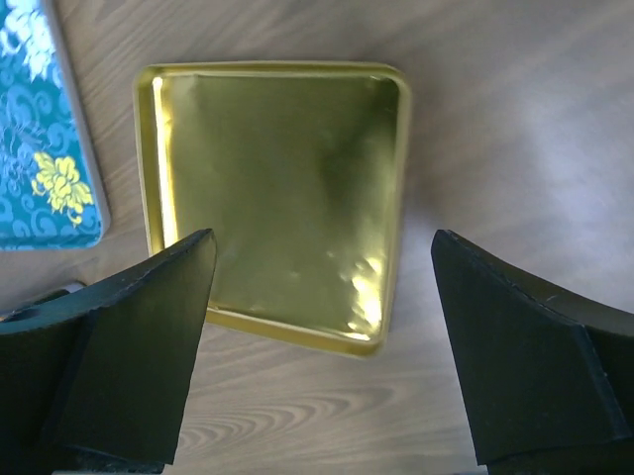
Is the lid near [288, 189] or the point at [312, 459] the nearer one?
lid near [288, 189]

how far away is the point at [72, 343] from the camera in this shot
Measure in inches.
2.8

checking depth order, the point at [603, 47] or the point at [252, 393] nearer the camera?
point at [603, 47]

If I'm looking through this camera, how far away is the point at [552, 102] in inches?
7.4

